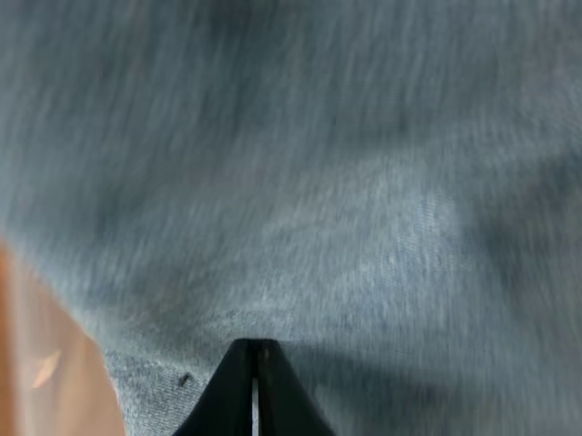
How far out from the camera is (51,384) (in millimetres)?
255

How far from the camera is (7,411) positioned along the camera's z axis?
0.264 meters

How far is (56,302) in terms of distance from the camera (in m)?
0.234

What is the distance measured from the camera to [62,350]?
0.245m

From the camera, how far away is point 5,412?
26.5cm

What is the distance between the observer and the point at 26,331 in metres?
0.243

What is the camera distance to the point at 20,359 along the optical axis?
25.0cm

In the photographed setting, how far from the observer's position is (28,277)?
0.756 feet

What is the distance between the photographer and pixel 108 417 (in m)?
0.259
